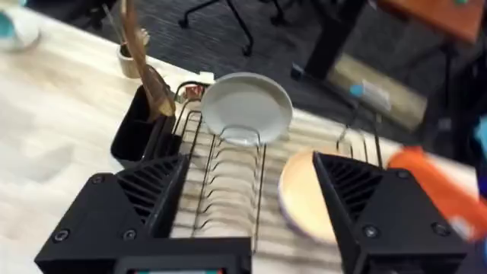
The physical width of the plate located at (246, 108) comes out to 17 cm.
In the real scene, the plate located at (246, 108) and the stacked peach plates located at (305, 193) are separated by 20 cm, point to point.
